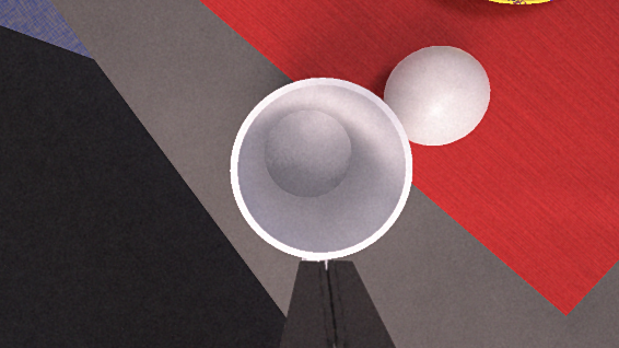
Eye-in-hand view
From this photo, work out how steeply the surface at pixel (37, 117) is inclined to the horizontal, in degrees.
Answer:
90 deg
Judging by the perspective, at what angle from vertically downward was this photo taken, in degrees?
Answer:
9 deg
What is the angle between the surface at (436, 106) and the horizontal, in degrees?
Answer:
25 deg
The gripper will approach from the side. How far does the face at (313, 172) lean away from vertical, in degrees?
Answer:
90 deg
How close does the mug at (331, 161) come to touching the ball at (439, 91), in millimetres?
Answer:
18mm
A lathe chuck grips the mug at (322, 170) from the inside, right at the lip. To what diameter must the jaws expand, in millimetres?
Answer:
67mm
